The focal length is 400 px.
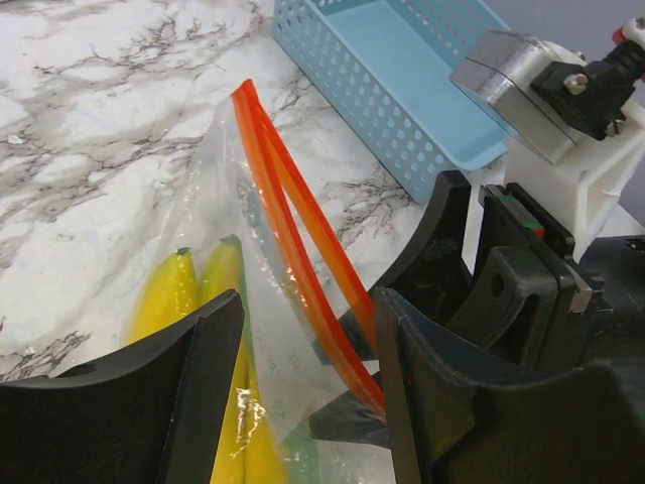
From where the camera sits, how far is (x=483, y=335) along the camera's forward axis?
0.429 feet

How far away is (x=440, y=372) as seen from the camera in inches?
2.81

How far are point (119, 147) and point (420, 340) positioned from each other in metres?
0.354

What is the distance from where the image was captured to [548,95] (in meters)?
0.117

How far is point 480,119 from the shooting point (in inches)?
19.35

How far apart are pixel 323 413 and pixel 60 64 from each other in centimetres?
40.7

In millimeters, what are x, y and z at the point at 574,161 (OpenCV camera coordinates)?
(82, -28, 129)

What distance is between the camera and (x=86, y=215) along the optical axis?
1.060ft

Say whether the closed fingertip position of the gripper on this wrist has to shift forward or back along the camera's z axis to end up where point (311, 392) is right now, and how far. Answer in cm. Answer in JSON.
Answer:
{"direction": "forward", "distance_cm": 3.5}

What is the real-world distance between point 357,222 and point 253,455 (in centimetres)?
23.3

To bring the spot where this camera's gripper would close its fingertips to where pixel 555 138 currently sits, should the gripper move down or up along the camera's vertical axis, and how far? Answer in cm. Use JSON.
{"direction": "up", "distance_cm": 5.4}

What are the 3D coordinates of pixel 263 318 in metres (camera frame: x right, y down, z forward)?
(-0.030, 0.034, 0.188)

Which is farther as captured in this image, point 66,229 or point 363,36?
point 363,36

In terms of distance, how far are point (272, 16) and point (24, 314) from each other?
16.17 inches

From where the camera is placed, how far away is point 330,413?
17.8 cm

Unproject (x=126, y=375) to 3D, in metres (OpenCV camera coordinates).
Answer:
(-0.035, 0.022, 0.069)

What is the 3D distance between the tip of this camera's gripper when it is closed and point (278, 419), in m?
0.086

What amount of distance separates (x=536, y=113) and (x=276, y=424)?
178mm

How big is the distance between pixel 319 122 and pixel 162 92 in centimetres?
16.2

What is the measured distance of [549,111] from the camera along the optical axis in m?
0.122

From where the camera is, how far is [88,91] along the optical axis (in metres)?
0.370

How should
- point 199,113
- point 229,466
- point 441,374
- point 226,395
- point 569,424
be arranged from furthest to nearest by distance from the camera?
point 199,113, point 229,466, point 226,395, point 441,374, point 569,424

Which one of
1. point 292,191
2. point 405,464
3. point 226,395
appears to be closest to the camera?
point 405,464

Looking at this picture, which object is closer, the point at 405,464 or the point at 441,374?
the point at 441,374

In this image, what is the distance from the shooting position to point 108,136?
357 millimetres

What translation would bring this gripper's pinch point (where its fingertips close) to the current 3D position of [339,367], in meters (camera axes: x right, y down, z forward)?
(0.013, 0.034, 0.022)

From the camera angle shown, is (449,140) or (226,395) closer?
(226,395)
